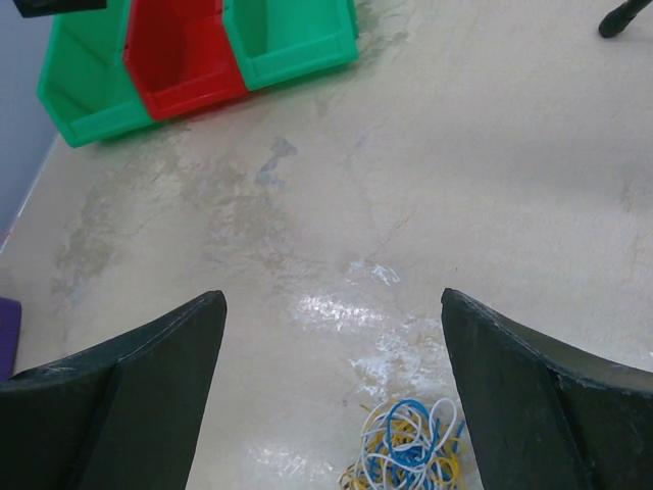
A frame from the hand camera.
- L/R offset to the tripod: right 9 inches
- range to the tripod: 13 inches
